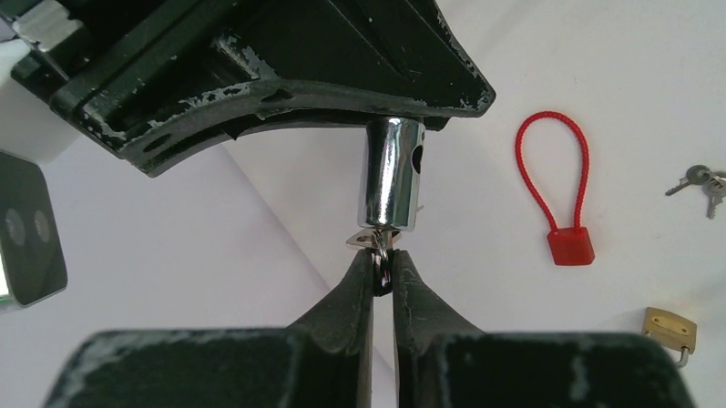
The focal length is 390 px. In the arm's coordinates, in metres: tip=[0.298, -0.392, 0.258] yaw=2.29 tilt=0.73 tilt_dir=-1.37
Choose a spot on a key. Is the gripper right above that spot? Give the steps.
Key: at (699, 173)
Where the gripper would land: (571, 108)
Error right in the picture ≈ 0.096 m
Error up in the picture ≈ -0.031 m
Picture right, in the arm's axes = (cos(yaw), sin(yaw)) = (cos(2.29), sin(2.29)) = (-0.659, 0.752)
Picture up, in the arm's axes = (-sin(yaw), cos(yaw)) = (-0.752, -0.659)
Move = error right · picture right + error up · picture up = 0.096 · (-0.659, 0.752) + (-0.031) · (-0.752, -0.659) = (-0.040, 0.093) m
Goal = tip + move = (0.298, -0.392) + (-0.040, 0.093) = (0.258, -0.299) m
Length of the move = √((-0.040)² + 0.093²) = 0.101 m
Lined up (within 0.02 m)? 0.101 ≥ 0.02, so no
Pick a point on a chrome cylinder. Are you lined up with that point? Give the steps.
Chrome cylinder: at (395, 134)
Where the gripper would land: (571, 108)
Error right in the picture ≈ -0.004 m
Error up in the picture ≈ 0.044 m, after correcting for the viewing angle (in raw pixels, the point is below the landing spot)
Picture right, in the arm's axes = (cos(yaw), sin(yaw)) = (cos(2.29), sin(2.29)) = (-0.659, 0.752)
Picture up, in the arm's axes = (-sin(yaw), cos(yaw)) = (-0.752, -0.659)
Move = error right · picture right + error up · picture up = -0.004 · (-0.659, 0.752) + 0.044 · (-0.752, -0.659) = (-0.030, -0.032) m
Goal = tip + move = (0.298, -0.392) + (-0.030, -0.032) = (0.268, -0.424) m
Length of the move = √((-0.030)² + (-0.032)²) = 0.044 m
Lined up (within 0.02 m)? 0.044 ≥ 0.02, so no
